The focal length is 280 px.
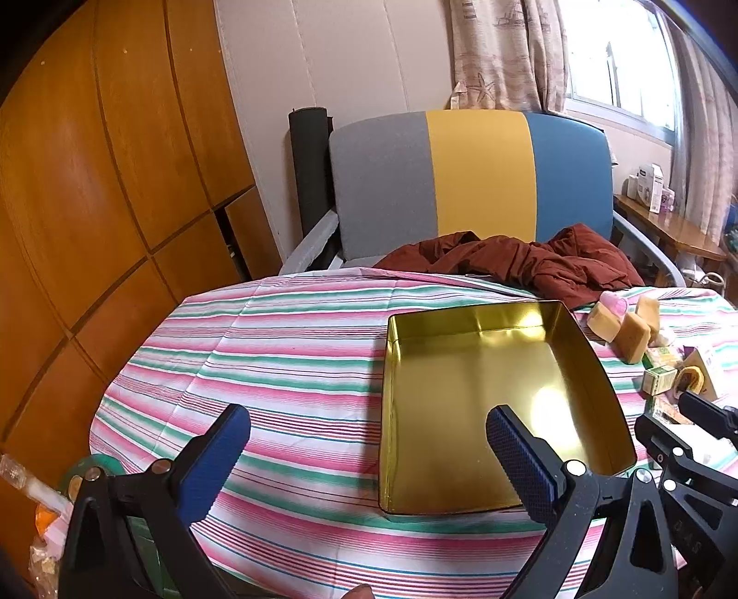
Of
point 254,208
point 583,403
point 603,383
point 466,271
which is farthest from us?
point 254,208

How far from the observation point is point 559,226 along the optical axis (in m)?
0.832

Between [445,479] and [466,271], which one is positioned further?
[466,271]

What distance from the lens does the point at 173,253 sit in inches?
31.58

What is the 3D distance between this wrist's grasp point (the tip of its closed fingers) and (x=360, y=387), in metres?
0.263

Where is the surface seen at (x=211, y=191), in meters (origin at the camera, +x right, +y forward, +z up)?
(-0.647, 0.959, 0.545)

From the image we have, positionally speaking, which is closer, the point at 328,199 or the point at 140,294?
the point at 140,294

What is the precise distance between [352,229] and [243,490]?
3.144 feet

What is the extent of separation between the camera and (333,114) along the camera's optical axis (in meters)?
1.000

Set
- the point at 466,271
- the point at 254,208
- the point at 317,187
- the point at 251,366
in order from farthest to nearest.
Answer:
the point at 254,208 → the point at 317,187 → the point at 466,271 → the point at 251,366

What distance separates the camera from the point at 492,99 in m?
0.789

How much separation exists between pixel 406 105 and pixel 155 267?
3.773 feet

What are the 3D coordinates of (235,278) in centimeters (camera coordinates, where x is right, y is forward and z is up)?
(-57.9, 113.3, 19.3)

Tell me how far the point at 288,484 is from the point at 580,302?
524 millimetres

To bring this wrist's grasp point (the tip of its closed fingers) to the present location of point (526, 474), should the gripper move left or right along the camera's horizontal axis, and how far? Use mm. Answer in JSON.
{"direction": "right", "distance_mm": 52}

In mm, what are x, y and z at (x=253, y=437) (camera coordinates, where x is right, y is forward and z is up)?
(-157, 347, -158)

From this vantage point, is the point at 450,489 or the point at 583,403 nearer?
the point at 450,489

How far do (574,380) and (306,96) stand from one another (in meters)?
1.391

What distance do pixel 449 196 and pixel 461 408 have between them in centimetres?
81.1

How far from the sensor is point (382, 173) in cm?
92.0

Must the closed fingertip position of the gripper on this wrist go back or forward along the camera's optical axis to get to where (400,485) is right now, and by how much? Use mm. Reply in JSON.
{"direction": "forward", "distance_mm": 132}

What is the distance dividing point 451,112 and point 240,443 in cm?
111.3

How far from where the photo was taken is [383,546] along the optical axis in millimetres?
217

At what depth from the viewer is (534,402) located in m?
0.305

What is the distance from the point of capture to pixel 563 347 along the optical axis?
1.149 ft

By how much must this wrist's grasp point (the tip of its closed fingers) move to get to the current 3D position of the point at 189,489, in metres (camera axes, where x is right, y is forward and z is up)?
(-0.051, -0.071, -0.014)

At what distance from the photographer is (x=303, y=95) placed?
0.949 metres
